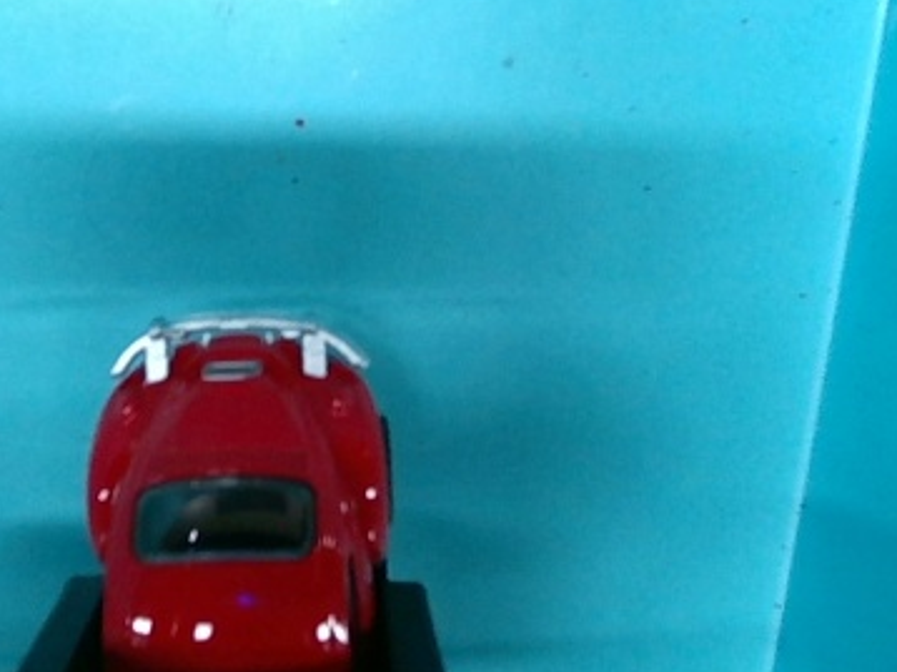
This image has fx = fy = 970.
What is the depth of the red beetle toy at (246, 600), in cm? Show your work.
Physical span ≈ 3.8 cm
Edges: (106, 600), (374, 600)
Span in the image = 374 − 106 = 268 px
Depth = focal length × physical span / span in the image = 970 × 3.8 / 268 = 13.8 cm
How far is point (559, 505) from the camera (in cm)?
20.0
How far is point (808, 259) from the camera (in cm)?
19.2
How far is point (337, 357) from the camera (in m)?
0.167
